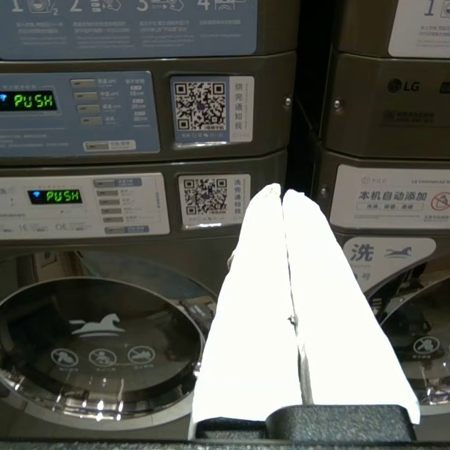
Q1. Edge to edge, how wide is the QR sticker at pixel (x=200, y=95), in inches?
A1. 2.5 inches

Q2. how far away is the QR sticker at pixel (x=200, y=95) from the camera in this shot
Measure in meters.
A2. 0.496 meters

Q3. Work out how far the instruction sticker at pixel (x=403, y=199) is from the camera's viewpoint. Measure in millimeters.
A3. 599 millimeters

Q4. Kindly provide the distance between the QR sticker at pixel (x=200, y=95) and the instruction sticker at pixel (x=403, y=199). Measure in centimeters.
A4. 32.5 centimeters

